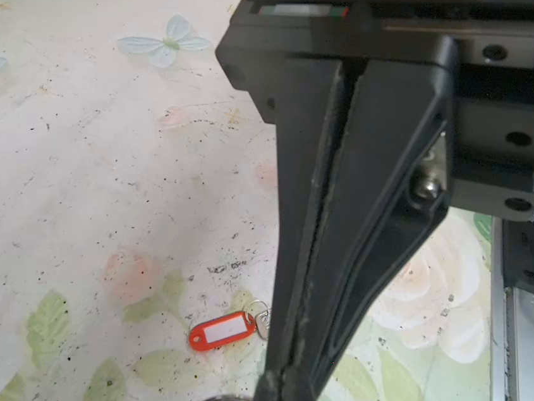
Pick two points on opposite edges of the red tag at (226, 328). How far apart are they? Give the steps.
True size: about 4.8 cm
Edge pixels: (189, 341), (254, 320)
Size in the image = sqrt((254 - 189)^2 + (341 - 320)^2) = 68 px
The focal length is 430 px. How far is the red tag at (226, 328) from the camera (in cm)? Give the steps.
Distance = focal length * true size / size in the image = 430 * 4.8 / 68 = 30.4 cm
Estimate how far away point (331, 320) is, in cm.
10.1
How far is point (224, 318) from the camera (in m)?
0.321
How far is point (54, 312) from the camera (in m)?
0.312
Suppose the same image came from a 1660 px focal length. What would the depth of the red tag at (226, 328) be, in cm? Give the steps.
Distance = focal length * true size / size in the image = 1660 * 4.8 / 68 = 117.2 cm
